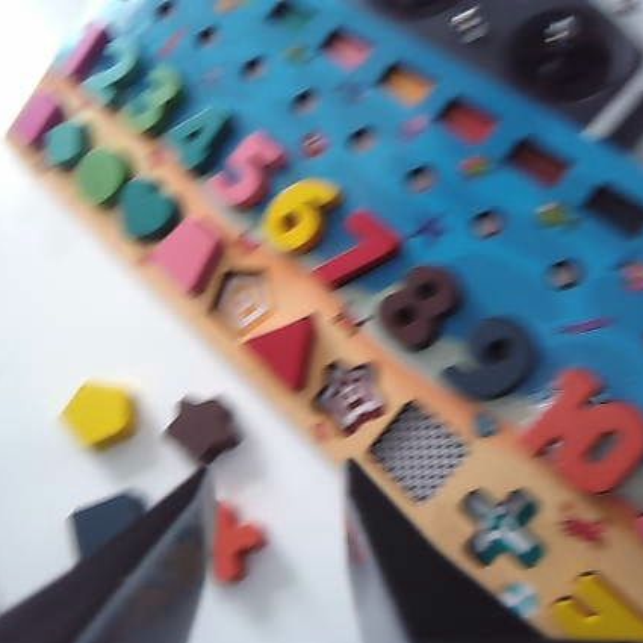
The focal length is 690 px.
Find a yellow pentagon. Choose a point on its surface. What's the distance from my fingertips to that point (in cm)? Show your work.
Where the fingertips would meet: at (277, 483), depth ≈ 13.7 cm
Yellow pentagon: at (100, 412), depth ≈ 33.4 cm
Forward = object depth − fingertip depth = 33.4 − 13.7 = 19.7 cm
Right of the fingertips ≈ -9.8 cm
Down from the fingertips ≈ 0.0 cm
Straight-line distance = √(forward² + right² + down²) = √(19.7² + (-9.8)² + 0.0²) = 22.0 cm
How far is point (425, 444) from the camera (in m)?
0.291
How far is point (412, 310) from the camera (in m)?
0.299
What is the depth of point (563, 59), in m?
0.323
